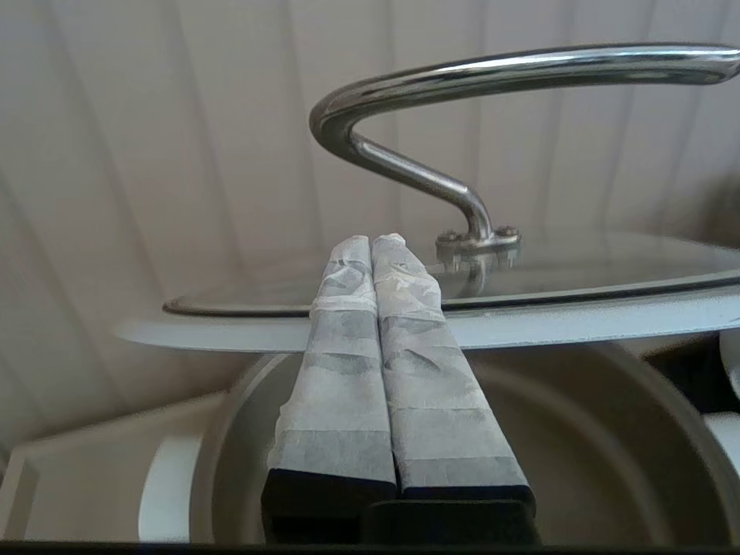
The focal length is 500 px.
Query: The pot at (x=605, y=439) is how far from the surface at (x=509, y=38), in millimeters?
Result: 326 millimeters.
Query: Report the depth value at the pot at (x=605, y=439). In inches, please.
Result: 15.4 inches.
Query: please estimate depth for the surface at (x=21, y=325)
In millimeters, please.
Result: 424 millimeters.
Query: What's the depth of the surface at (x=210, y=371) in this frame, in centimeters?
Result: 51.3 centimeters.
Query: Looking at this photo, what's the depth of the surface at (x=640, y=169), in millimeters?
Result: 540 millimeters.
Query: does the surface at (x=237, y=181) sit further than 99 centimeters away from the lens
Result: No.
